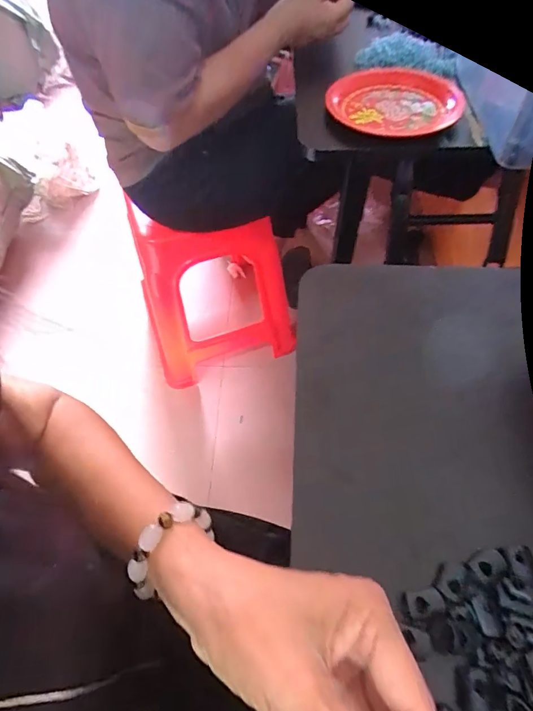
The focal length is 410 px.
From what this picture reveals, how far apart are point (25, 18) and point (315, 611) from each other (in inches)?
88.21

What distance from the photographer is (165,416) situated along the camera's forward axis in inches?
44.73

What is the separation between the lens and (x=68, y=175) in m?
1.43

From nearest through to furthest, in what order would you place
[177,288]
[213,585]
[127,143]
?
[213,585], [127,143], [177,288]

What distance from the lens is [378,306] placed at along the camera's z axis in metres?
0.35

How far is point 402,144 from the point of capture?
1.615ft

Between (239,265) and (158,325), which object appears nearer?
(158,325)

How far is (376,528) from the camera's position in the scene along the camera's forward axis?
0.38 metres

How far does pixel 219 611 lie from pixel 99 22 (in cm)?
54.9

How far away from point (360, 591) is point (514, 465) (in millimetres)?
258

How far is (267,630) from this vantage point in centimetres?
17.1

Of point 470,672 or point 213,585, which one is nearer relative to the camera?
point 213,585

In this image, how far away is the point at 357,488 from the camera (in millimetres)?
383

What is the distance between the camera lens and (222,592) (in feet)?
0.61

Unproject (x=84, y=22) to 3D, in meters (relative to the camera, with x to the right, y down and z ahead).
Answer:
(-0.206, -0.377, 0.463)

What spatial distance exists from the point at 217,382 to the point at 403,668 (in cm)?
96.6

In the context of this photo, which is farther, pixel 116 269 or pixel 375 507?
pixel 116 269

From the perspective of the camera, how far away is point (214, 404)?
3.616ft

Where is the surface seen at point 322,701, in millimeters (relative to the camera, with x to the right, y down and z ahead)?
(21, 133, 157)

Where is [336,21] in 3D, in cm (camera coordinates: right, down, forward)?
(10.2, -48.6, 59.6)

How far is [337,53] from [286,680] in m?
0.83

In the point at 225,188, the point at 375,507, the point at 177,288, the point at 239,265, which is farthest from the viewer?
the point at 239,265

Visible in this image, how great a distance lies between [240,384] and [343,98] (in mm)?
733
